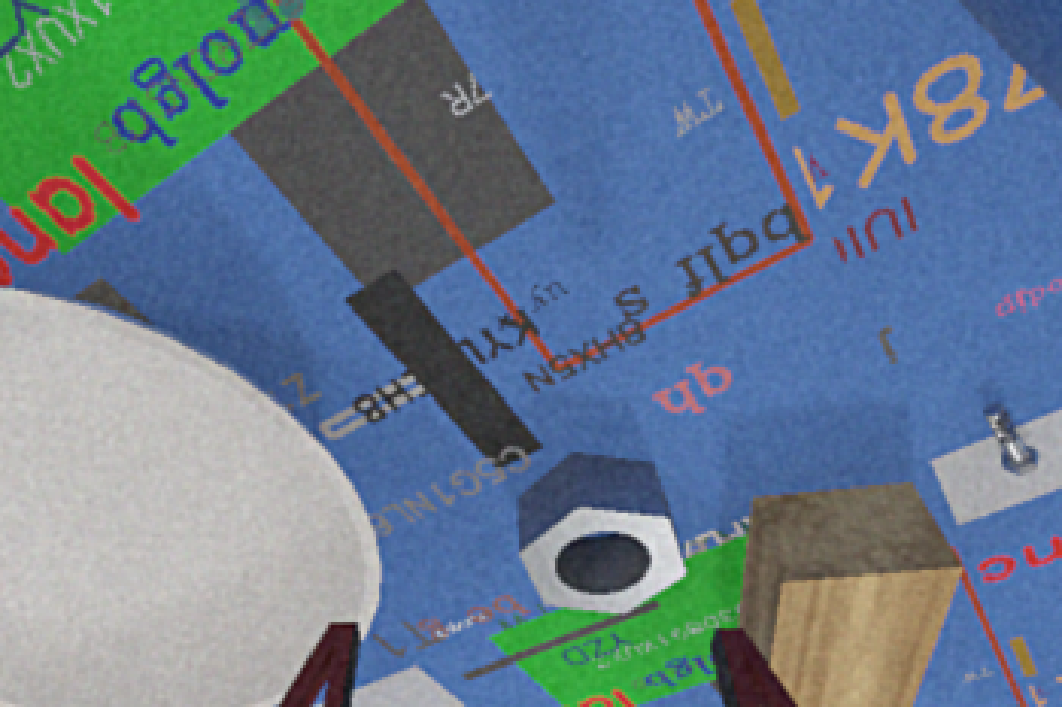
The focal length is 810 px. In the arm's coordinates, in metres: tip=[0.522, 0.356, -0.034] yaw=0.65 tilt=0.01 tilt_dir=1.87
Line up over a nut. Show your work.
Nut: at (599, 559)
Going straight down, the gripper lands at: (527, 446)
Gap right in the image ≈ 0.017 m
Gap up in the image ≈ -0.028 m
Image right, in the arm's axes = (cos(yaw), sin(yaw)) = (cos(0.65), sin(0.65)) = (0.796, 0.605)
Image up, in the arm's axes = (-sin(yaw), cos(yaw)) = (-0.605, 0.796)
Move = gap right * image right + gap up * image up = 0.017 * (0.796, 0.605) + (-0.028) * (-0.605, 0.796) = (0.030, -0.012) m
Target = tip + move = (0.522, 0.356) + (0.030, -0.012) = (0.552, 0.344) m
Length of the move = sqrt(0.030^2 + (-0.012)^2) = 0.032 m
Lined up before moving (within 0.02 m)? 0.032 >= 0.02, so no
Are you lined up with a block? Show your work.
Block: at (848, 596)
Going straight down, the gripper lands at: (527, 446)
Gap right in the image ≈ 0.067 m
Gap up in the image ≈ -0.018 m
Image right, in the arm's axes = (cos(yaw), sin(yaw)) = (cos(0.65), sin(0.65)) = (0.796, 0.605)
Image up, in the arm's axes = (-sin(yaw), cos(yaw)) = (-0.605, 0.796)
Move = gap right * image right + gap up * image up = 0.067 * (0.796, 0.605) + (-0.018) * (-0.605, 0.796) = (0.064, 0.026) m
Target = tip + move = (0.522, 0.356) + (0.064, 0.026) = (0.586, 0.382) m
Length of the move = sqrt(0.064^2 + 0.026^2) = 0.069 m
Lined up (within 0.02 m)? 0.069 >= 0.02, so no
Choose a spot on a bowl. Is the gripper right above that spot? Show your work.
Bowl: at (31, 502)
Going straight down, the gripper lands at: (527, 446)
Gap right in the image ≈ -0.110 m
Gap up in the image ≈ -0.016 m
Image right, in the arm's axes = (cos(yaw), sin(yaw)) = (cos(0.65), sin(0.65)) = (0.796, 0.605)
Image up, in the arm's axes = (-sin(yaw), cos(yaw)) = (-0.605, 0.796)
Move = gap right * image right + gap up * image up = -0.110 * (0.796, 0.605) + (-0.016) * (-0.605, 0.796) = (-0.078, -0.079) m
Target = tip + move = (0.522, 0.356) + (-0.078, -0.079) = (0.444, 0.277) m
Length of the move = sqrt((-0.078)^2 + (-0.079)^2) = 0.111 m
Lined up (within 0.02 m)? 0.111 >= 0.02, so no
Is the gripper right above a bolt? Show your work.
Bolt: at (1008, 441)
Going straight down, the gripper lands at: (527, 446)
Gap right in the image ≈ 0.100 m
Gap up in the image ≈ 0.007 m
Image right, in the arm's axes = (cos(yaw), sin(yaw)) = (cos(0.65), sin(0.65)) = (0.796, 0.605)
Image up, in the arm's axes = (-sin(yaw), cos(yaw)) = (-0.605, 0.796)
Move = gap right * image right + gap up * image up = 0.100 * (0.796, 0.605) + 0.007 * (-0.605, 0.796) = (0.075, 0.066) m
Target = tip + move = (0.522, 0.356) + (0.075, 0.066) = (0.597, 0.422) m
Length of the move = sqrt(0.075^2 + 0.066^2) = 0.100 m
Lined up (within 0.02 m)? 0.100 >= 0.02, so no
